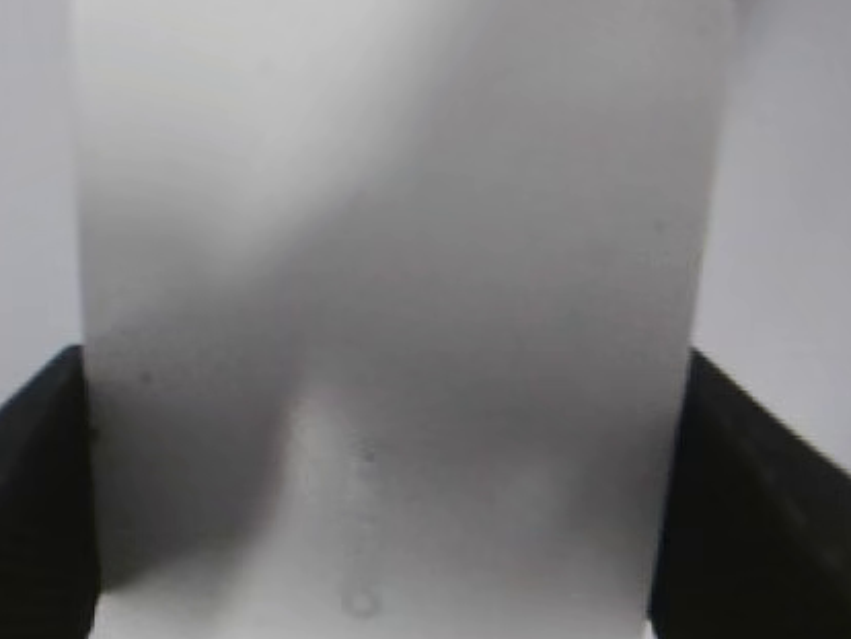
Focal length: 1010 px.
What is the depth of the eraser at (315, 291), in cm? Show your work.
True size ≈ 6.2 cm
Opposite edges: (83, 291), (695, 291)
Size in the image = 695 - 83 = 612 px
Depth = focal length * true size / size in the image = 1010 * 6.2 / 612 = 10.2 cm
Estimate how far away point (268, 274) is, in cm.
10.2
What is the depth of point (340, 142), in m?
0.097
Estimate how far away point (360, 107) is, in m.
0.096
